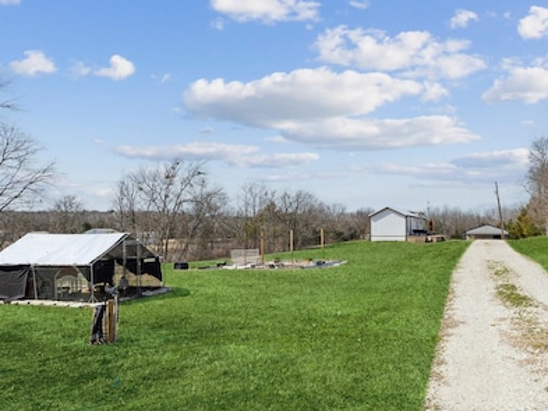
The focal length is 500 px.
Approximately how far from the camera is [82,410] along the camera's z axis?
24.9 ft

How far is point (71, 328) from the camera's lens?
13.7 meters

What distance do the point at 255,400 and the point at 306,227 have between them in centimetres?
5219

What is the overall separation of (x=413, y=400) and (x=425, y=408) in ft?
1.02

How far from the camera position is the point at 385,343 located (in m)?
10.3

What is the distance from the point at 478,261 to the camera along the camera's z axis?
24241 mm

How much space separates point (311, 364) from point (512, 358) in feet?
11.9

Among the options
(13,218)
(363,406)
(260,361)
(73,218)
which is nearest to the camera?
(363,406)

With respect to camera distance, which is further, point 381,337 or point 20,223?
point 20,223

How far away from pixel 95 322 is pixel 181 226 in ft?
137

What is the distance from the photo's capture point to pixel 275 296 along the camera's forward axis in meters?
17.9

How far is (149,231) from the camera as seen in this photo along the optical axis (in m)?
54.2

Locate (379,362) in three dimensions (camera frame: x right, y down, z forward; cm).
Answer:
(193, 287, 891)

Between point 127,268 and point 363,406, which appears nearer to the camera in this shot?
point 363,406

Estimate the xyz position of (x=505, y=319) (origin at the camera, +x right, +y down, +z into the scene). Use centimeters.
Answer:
(556, 275, 1163)

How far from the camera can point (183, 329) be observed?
42.2 ft

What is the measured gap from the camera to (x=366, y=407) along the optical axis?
6.84 m

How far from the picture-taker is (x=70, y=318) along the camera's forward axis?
15.0 meters

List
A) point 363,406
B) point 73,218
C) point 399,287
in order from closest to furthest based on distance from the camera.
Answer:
point 363,406 < point 399,287 < point 73,218

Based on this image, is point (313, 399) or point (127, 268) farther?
point (127, 268)

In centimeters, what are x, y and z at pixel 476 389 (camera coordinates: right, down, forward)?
(309, 281, 736)

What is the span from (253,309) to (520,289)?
8.50 m

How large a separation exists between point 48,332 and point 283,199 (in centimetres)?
4746
